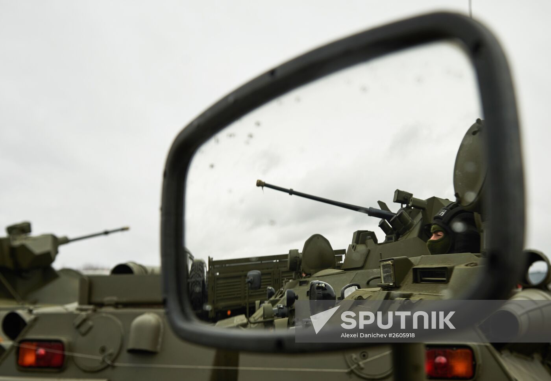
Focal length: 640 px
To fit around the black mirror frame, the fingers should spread 290 mm.
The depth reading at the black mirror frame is 514 mm.
